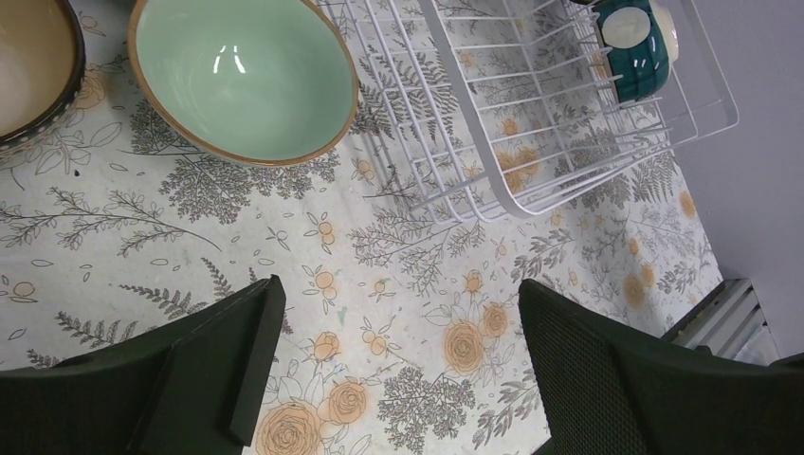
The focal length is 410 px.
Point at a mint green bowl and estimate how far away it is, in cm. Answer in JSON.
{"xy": [241, 62], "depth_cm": 28.0}
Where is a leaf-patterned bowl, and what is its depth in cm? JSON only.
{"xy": [43, 57], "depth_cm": 19.8}
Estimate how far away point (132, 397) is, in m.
0.07
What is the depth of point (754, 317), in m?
0.62
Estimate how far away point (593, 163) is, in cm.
48.6
